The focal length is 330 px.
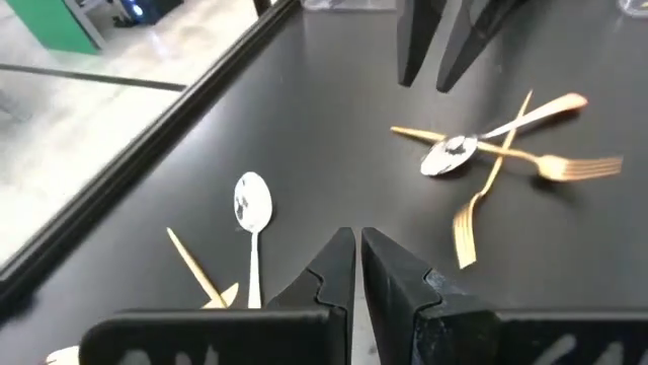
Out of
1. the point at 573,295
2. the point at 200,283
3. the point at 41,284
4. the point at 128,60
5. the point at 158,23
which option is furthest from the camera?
the point at 158,23

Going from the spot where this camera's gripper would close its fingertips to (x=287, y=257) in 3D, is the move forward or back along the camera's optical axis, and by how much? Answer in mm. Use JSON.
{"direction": "forward", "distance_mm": 161}

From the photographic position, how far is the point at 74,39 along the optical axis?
2704 mm

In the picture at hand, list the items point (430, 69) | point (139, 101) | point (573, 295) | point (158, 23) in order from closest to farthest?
point (573, 295)
point (430, 69)
point (139, 101)
point (158, 23)

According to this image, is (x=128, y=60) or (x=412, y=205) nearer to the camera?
(x=412, y=205)

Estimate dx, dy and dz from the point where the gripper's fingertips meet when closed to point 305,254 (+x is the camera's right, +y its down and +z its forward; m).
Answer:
(-0.028, 0.038, 0.160)

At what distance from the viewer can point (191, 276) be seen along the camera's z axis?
0.277 meters

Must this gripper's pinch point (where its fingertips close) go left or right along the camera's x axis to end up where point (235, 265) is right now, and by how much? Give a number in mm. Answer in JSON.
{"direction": "left", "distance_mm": 87}

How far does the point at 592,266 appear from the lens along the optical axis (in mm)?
221

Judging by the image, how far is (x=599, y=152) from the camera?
0.276 metres

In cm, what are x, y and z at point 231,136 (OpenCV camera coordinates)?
(-11.3, -5.8, 38.5)

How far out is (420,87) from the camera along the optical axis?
37.5cm

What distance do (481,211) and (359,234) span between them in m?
0.100

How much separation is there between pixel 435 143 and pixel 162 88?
2.239 meters

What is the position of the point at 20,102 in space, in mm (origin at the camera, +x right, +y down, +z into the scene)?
(-2265, -612, 2400)

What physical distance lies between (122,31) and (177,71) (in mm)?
1193

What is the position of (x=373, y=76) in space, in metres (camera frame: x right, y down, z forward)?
(0.057, -0.135, 0.406)

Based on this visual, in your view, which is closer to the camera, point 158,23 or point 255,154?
point 255,154

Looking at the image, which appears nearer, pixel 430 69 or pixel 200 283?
pixel 200 283

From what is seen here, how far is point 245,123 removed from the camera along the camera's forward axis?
0.397 meters

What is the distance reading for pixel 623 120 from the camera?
0.293 meters

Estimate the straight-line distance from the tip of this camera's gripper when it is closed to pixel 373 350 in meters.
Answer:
0.137

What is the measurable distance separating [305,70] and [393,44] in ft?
0.409

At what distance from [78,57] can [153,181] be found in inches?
126.77

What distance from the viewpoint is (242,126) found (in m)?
0.394

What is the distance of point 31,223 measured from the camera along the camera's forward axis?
156.1 centimetres

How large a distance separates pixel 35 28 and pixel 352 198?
146.99 inches
